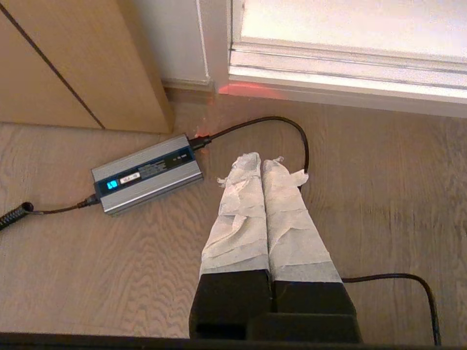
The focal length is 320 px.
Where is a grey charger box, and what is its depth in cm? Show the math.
Pixel: (137, 178)
Edge pixels: (97, 194), (194, 155)
Span in pixels = sqrt((194 - 97)**2 + (194 - 155)**2) = 105 px
Real span ~ 22.8 cm
Distance from the camera = focal length * real span / span in pixels = 320 * 22.8 / 105 = 69.5 cm
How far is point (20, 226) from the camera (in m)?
0.732
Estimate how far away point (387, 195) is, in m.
0.748
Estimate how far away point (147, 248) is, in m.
0.717
